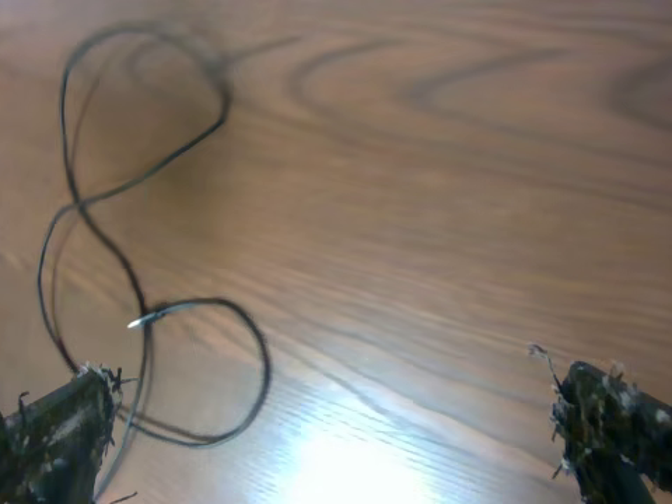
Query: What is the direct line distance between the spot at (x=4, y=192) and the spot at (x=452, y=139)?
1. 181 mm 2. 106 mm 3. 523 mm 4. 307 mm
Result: 3
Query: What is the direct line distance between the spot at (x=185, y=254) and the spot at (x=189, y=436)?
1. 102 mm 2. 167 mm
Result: 2
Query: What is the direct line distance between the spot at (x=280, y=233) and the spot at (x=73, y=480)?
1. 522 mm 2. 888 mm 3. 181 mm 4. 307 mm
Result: 4
